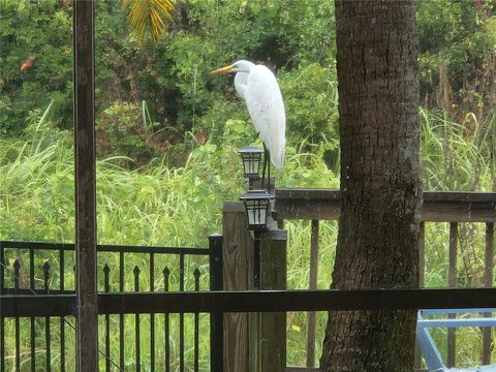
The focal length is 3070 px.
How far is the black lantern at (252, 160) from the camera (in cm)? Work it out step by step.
Endpoints: (249, 145), (249, 178)
Real size ≈ 11.5 cm
Size in pixels = 178 − 145 = 33 px
Distance = focal length × real size / size in pixels = 3070 × 11.5 / 33 = 1069.8 cm
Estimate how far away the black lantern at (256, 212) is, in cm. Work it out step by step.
Endpoints: (256, 189), (256, 230)
Real size ≈ 13.8 cm
Size in pixels = 230 − 189 = 41 px
Distance = focal length × real size / size in pixels = 3070 × 13.8 / 41 = 1033.3 cm
